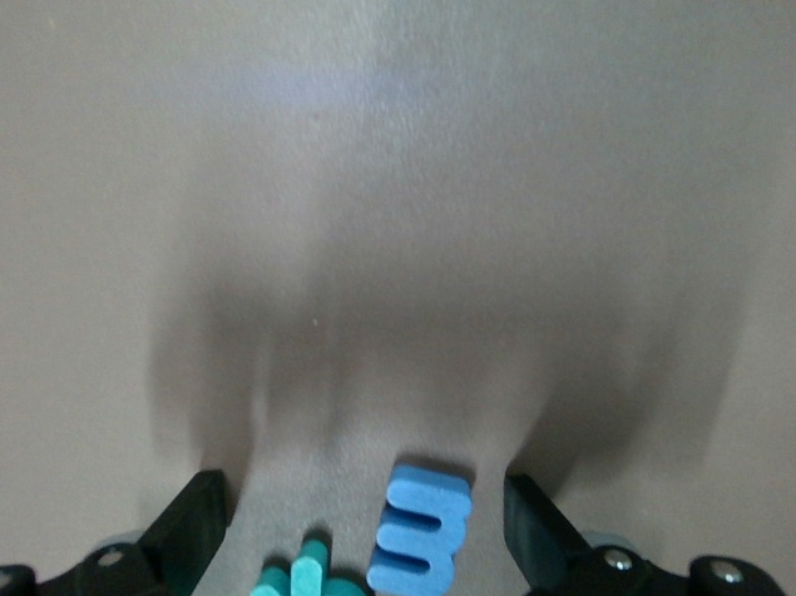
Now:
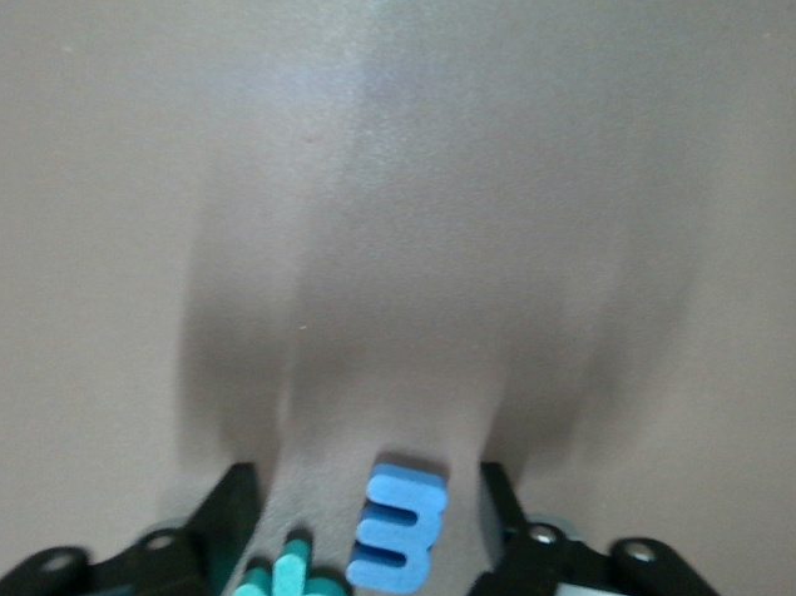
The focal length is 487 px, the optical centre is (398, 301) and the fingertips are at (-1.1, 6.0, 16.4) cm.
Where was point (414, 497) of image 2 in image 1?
[436, 503]
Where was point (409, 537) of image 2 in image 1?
[431, 544]
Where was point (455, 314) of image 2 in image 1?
[481, 306]
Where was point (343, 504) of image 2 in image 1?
[362, 506]
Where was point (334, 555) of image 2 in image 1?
[354, 557]
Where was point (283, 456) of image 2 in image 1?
[298, 457]
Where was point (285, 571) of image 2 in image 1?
[302, 574]
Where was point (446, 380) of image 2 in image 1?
[472, 377]
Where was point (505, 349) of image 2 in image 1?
[539, 344]
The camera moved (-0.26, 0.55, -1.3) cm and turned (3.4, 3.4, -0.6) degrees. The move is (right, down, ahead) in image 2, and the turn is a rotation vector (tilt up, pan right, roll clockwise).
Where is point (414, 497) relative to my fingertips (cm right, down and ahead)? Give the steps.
Match in image 1: (436, 503)
Lens distortion: small
Without the rotation = (436, 503) rotated by (-3.4, -3.4, 0.6) degrees = (405, 537)
Disparity in y = 537 − 497 = 40 px
Pixels from centre = 537 − 301 = 236 px
Depth = (focal length × move down − pixels from centre × move ahead) / disparity = (487 × 0.55 − 236 × (-1.3)) / 40 = (267.85 − (-306.8)) / 40 = 574.65 / 40 = 14.4 cm
Right of the camera = (x − centre x) × depth / focal length = (414 − 398) × 14.4 / 487 = 0.5 cm
Down from the camera = (y − centre y) × depth / focal length = (497 − 301) × 14.4 / 487 = 5.8 cm
Offset = (right, down, depth) − fingertips = (0.5, 5.8, 14.4) − (-1.1, 6.0, 16.4) = (1.6, -0.2, -2.0) cm
Between the fingers? yes
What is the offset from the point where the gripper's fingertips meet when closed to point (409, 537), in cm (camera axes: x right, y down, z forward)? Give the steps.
Match in image 1: (431, 544)
Lens distortion: small
Without the rotation = (431, 544) rotated by (-3.4, -3.4, 0.6) degrees = (400, 581)
Disparity in y = 581 − 537 = 44 px
Pixels from centre = 581 − 301 = 280 px
Depth = (focal length × move down − pixels from centre × move ahead) / disparity = (487 × 0.55 − 280 × (-1.3)) / 44 = (267.85 − (-364)) / 44 = 631.85 / 44 = 14.4 cm
Right of the camera = (x − centre x) × depth / focal length = (409 − 398) × 14.4 / 487 = 0.3 cm
Down from the camera = (y − centre y) × depth / focal length = (537 − 301) × 14.4 / 487 = 7.0 cm
Offset = (right, down, depth) − fingertips = (0.3, 7.0, 14.4) − (-1.1, 6.0, 16.4) = (1.4, 1.0, -2.0) cm
Between the fingers? yes
